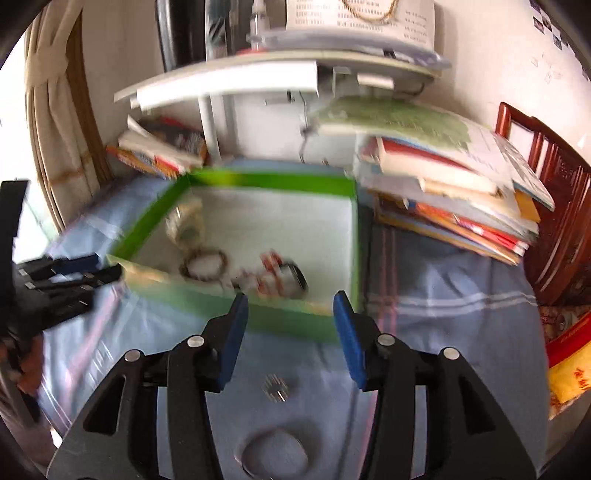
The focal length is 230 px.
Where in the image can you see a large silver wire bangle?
[273,454]

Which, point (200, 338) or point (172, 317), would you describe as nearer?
point (200, 338)

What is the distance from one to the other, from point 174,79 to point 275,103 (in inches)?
12.18

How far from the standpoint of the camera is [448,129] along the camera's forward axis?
215 millimetres

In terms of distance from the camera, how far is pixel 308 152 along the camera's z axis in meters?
0.525

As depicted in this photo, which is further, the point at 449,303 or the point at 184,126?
the point at 184,126

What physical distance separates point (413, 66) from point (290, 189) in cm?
24.0

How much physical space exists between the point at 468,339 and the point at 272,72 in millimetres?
354

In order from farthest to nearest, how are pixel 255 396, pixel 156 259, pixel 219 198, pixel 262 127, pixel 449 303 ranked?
pixel 262 127 → pixel 219 198 → pixel 156 259 → pixel 449 303 → pixel 255 396

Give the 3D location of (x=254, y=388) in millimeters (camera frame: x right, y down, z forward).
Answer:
(-36, 142, 181)

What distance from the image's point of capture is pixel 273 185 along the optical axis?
1.088 feet

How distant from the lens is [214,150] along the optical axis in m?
0.500

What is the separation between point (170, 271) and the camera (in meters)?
0.278

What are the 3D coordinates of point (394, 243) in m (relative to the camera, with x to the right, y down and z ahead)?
(0.144, 0.005, 0.298)

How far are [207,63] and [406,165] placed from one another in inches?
10.08

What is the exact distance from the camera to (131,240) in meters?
0.245

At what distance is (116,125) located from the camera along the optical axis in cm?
45.1

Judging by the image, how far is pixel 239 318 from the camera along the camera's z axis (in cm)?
9.4
